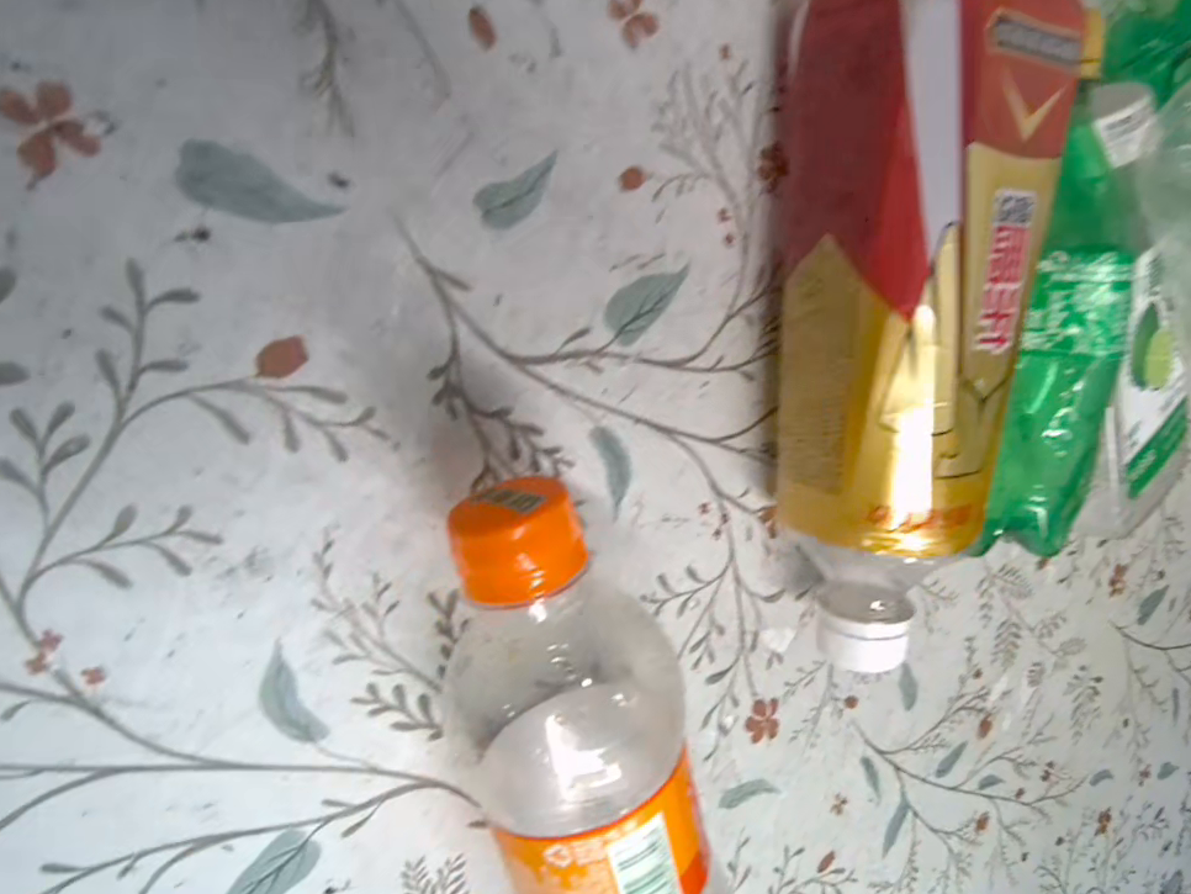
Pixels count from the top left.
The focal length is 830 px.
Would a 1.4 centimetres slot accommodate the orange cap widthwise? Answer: Nope.
